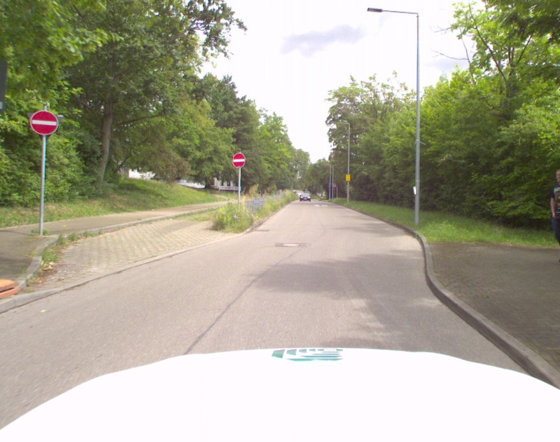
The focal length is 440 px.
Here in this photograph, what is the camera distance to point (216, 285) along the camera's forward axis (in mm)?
7063

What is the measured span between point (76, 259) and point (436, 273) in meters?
6.95

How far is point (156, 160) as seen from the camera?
94.2 feet

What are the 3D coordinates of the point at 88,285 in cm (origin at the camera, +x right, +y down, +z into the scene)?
(-294, 98, 709)

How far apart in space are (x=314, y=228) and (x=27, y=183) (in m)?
10.2

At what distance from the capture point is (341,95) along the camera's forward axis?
44.2m

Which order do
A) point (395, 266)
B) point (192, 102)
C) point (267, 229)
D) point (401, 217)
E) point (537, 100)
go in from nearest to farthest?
1. point (395, 266)
2. point (537, 100)
3. point (267, 229)
4. point (401, 217)
5. point (192, 102)

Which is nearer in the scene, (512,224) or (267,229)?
(512,224)

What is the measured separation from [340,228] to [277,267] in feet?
29.0

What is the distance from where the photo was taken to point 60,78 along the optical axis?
718 cm

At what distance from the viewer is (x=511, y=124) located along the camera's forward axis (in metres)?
14.7

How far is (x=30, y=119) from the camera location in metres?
15.0

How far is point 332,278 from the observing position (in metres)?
7.50

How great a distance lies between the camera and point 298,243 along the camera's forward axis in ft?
39.7

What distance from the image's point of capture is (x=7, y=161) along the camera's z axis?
13505 mm

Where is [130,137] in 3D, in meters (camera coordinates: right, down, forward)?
(-8.82, -4.96, 26.39)

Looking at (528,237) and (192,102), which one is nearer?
(528,237)

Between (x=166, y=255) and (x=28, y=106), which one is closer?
(x=166, y=255)

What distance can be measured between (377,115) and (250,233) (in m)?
31.8

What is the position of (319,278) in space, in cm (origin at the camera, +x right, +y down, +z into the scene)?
(70, 94, 753)

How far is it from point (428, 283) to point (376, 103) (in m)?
38.4

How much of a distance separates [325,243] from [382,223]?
26.1 ft

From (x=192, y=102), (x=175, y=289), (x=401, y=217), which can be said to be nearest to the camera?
(x=175, y=289)
